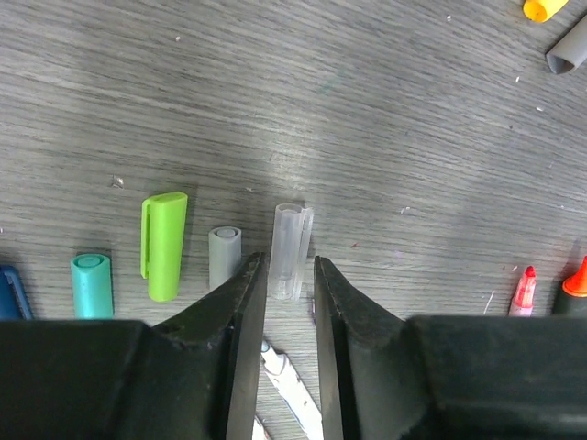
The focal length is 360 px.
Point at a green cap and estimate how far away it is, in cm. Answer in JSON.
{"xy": [163, 211], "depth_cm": 11.9}
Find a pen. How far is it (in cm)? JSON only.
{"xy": [523, 302], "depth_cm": 20.8}
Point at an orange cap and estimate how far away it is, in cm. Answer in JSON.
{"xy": [573, 289], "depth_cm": 21.5}
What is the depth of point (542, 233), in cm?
19.9
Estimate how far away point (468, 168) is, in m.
0.164
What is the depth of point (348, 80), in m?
0.130
